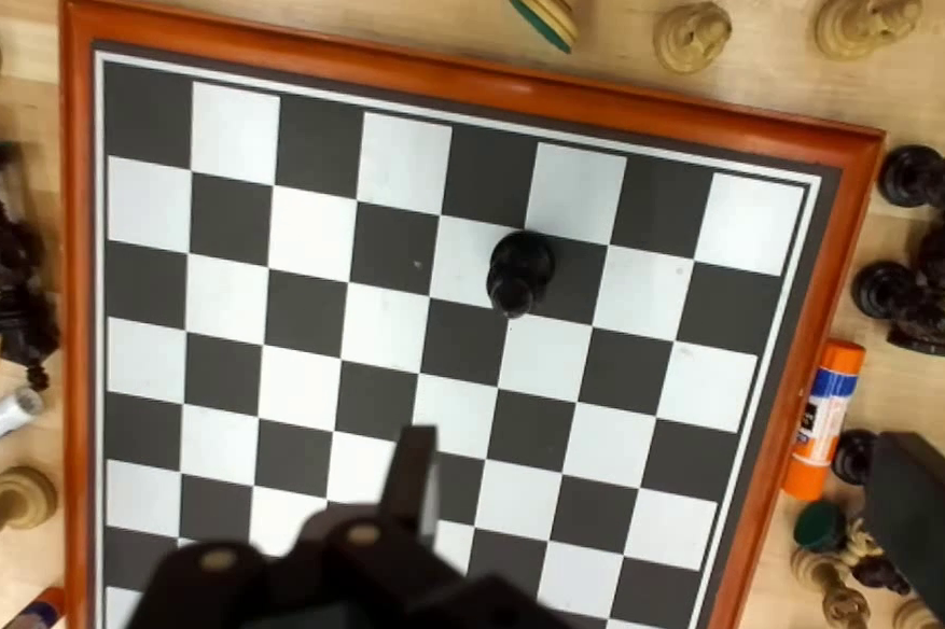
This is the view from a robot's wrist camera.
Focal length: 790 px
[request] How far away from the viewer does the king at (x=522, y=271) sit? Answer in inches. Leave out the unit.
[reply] 13.6
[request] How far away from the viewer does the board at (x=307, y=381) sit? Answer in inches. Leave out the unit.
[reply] 15.8
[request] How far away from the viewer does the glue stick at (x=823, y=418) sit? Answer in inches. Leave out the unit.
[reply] 15.1
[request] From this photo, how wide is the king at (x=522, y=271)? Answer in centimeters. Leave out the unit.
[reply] 3.0
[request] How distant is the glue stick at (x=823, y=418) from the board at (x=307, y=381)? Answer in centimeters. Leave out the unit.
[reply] 25.6
